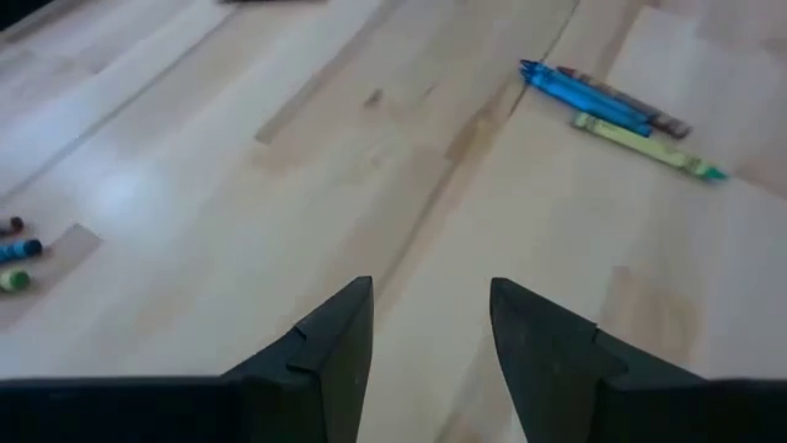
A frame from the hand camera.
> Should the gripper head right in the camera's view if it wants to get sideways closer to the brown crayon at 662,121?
Yes
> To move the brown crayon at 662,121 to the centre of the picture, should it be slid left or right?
Left
